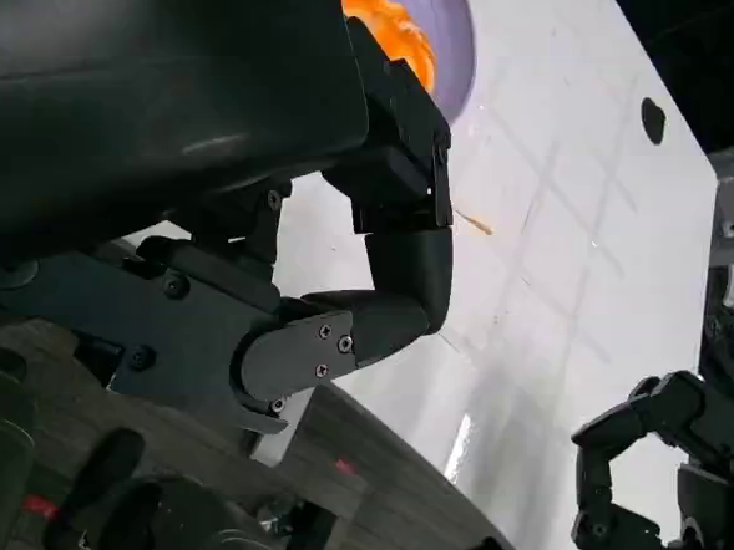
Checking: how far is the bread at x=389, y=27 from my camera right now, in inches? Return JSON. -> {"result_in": 11}
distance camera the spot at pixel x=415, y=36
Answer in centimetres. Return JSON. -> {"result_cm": 29}
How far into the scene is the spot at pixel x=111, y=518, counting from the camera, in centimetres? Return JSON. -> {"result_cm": 77}
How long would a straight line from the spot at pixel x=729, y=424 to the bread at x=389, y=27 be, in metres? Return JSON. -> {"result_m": 0.27}
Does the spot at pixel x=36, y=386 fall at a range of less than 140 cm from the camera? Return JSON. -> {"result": true}
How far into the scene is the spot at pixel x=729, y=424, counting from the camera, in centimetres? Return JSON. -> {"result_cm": 23}
